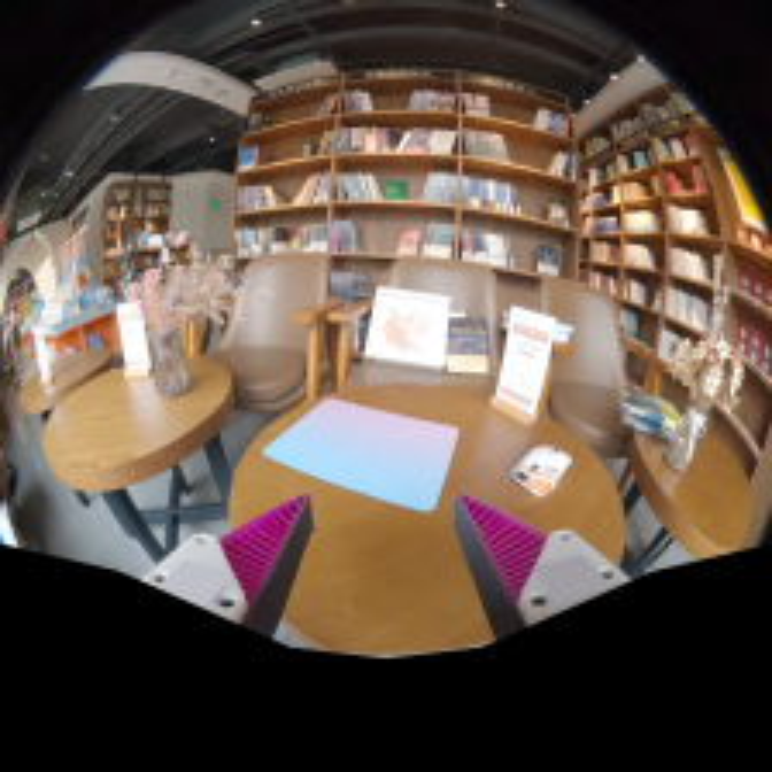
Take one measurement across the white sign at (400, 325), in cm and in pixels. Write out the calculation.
True size: about 29.4 cm
Endpoints: (369, 320), (447, 333)
Size in pixels = sqrt((447 - 369)^2 + (333 - 320)^2) = 79 px
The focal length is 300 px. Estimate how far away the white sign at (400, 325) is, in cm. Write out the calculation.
Depth = focal length * true size / size in pixels = 300 * 29.4 / 79 = 111.6 cm
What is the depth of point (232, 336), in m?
1.225
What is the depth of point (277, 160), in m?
1.814
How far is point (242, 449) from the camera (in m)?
1.223
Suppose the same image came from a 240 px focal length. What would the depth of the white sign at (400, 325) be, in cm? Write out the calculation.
Depth = focal length * true size / size in pixels = 240 * 29.4 / 79 = 89.3 cm
